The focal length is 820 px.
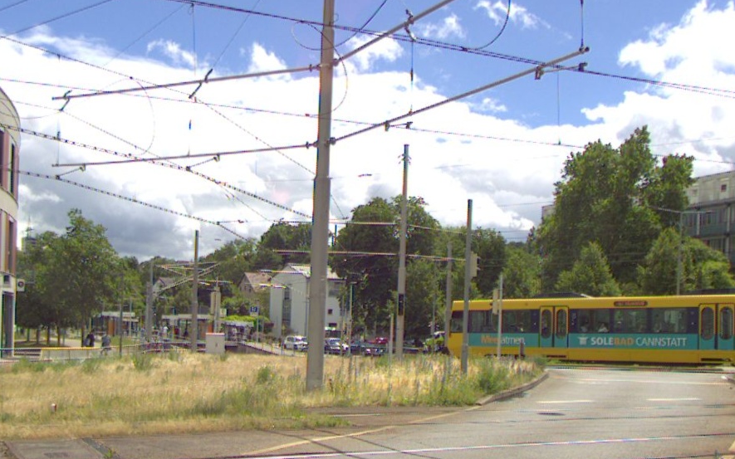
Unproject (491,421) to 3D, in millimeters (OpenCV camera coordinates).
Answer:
(1891, 2855, 12878)

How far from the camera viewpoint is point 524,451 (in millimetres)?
10153

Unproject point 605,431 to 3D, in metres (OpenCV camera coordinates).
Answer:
(3.41, 2.83, 12.30)

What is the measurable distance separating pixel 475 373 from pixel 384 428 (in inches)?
274

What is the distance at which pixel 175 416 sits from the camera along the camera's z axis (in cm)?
1168

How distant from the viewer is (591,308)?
148 feet

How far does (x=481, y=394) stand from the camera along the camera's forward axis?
16945 millimetres

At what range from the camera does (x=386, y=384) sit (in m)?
16.7

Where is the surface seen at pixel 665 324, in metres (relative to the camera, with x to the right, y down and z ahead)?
(13.84, 4.43, 41.10)

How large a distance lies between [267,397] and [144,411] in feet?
8.28

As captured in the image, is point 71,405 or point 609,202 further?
point 609,202

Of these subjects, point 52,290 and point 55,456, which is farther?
point 52,290

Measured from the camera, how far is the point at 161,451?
8844 mm

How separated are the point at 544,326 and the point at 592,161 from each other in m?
43.2

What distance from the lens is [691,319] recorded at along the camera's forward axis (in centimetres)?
4048

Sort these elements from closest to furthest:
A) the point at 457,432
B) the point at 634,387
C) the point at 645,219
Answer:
the point at 457,432, the point at 634,387, the point at 645,219

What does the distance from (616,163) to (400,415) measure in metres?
72.4

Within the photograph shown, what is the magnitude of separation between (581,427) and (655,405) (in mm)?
4447

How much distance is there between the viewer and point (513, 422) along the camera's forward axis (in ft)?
41.7

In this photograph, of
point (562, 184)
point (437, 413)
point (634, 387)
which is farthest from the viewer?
point (562, 184)

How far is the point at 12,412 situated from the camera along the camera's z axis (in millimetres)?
11652

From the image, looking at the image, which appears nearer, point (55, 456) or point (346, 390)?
point (55, 456)

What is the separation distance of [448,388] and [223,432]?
24.3 feet
